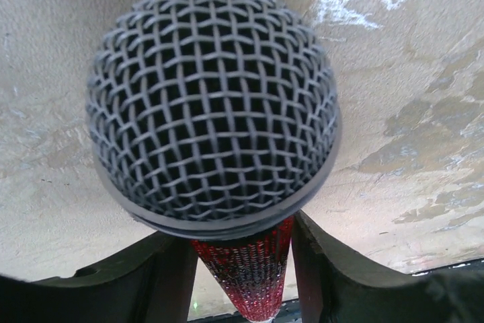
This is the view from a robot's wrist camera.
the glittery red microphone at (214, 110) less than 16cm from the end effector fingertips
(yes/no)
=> Yes.
